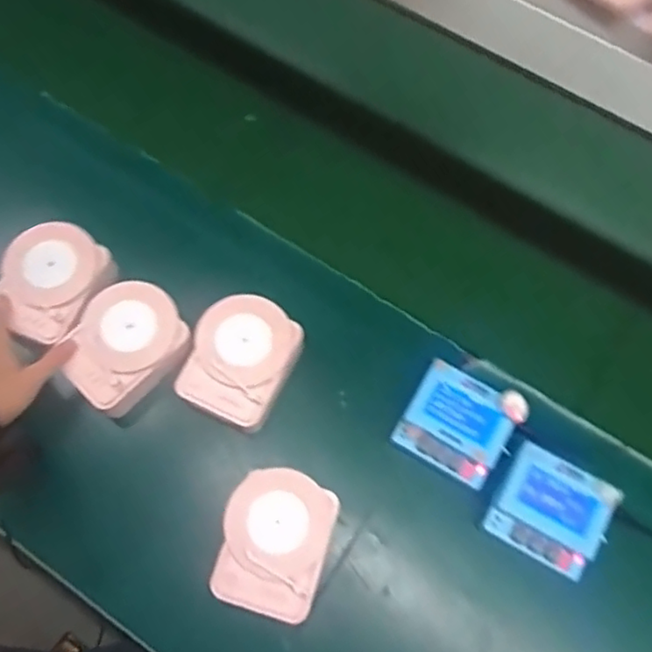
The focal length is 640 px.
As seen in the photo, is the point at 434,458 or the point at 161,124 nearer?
the point at 434,458

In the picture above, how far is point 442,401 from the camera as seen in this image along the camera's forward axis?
673 millimetres

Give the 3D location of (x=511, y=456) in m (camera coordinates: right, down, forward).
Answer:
(0.190, 0.134, 0.661)

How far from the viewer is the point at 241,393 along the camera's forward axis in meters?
0.666

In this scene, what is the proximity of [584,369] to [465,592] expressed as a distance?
0.387 metres

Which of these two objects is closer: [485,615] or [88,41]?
[485,615]

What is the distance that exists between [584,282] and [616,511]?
0.343 metres

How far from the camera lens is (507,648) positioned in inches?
24.90

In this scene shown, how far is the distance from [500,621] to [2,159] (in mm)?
1282

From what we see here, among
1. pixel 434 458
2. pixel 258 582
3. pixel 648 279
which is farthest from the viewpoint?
pixel 648 279

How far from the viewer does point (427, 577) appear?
65.5cm

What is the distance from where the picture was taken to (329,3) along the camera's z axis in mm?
1373

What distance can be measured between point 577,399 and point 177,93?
0.949 m

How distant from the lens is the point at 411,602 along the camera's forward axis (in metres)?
0.650

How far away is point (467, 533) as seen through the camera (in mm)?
656

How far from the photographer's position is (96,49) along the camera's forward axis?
119.7 cm

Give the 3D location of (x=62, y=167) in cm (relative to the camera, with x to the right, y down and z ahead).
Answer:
(-56.2, -33.8, 137.7)

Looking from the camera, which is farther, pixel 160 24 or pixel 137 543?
pixel 160 24

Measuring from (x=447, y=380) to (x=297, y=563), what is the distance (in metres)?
0.238

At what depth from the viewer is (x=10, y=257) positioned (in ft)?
2.314

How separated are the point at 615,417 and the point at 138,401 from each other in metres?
0.611

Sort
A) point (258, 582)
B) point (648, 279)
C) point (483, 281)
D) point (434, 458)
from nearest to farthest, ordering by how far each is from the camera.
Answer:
point (258, 582) → point (434, 458) → point (648, 279) → point (483, 281)

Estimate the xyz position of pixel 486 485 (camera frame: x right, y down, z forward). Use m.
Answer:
(0.163, 0.162, 0.654)
